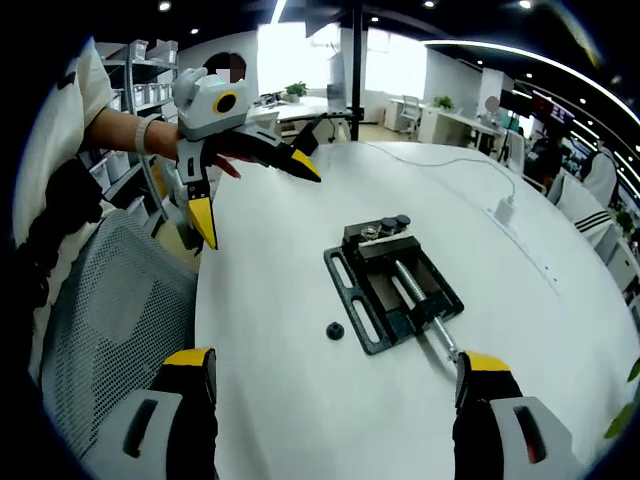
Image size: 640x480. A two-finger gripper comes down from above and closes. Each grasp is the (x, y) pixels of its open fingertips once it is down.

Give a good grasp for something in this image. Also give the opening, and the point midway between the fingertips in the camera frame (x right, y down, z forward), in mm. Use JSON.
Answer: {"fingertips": [[334, 317], [335, 347]], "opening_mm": 35, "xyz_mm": [4, 81, 209]}

